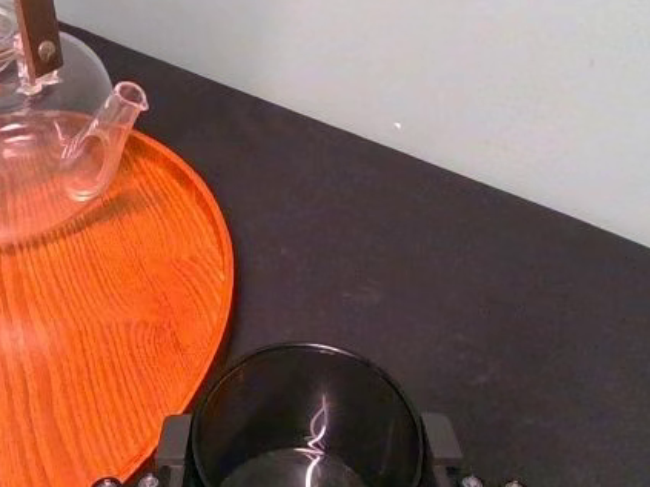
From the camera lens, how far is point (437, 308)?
29.6cm

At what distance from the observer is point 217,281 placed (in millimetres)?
289

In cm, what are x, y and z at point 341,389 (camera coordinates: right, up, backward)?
(0.5, -4.7, -19.5)

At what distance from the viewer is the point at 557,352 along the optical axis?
0.28m

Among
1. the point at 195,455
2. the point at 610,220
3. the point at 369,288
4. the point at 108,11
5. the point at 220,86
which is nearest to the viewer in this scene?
the point at 195,455

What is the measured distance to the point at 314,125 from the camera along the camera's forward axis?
434mm

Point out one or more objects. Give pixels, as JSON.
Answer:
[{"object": "glass", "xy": [305, 412]}]

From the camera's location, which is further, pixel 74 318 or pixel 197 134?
pixel 197 134

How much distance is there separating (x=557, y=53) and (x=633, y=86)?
0.142 feet

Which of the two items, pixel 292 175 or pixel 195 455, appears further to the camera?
pixel 292 175

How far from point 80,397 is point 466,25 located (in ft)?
0.95

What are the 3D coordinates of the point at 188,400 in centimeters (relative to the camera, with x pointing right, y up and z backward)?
(-5.2, -5.9, -22.5)

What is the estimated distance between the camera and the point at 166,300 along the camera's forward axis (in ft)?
0.91

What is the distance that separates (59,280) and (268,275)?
0.10 m

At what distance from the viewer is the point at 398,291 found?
0.997 ft

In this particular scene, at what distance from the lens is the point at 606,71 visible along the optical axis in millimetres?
333

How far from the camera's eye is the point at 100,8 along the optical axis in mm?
532

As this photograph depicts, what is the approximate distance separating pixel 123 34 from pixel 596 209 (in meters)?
0.41
